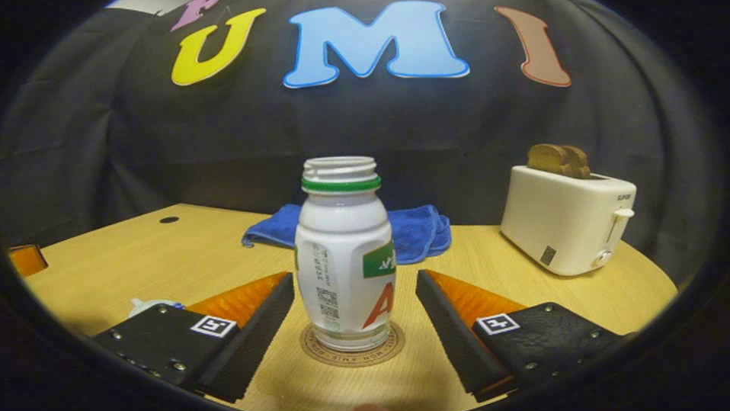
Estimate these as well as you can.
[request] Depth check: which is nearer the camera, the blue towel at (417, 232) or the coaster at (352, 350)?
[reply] coaster
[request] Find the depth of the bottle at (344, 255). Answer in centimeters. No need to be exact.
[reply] 12
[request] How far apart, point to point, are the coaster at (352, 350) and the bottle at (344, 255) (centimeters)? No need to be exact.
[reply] 10
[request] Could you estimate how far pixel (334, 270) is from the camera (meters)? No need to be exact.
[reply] 0.13
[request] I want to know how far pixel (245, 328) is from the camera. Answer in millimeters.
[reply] 78
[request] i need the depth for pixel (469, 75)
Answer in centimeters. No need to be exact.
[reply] 38
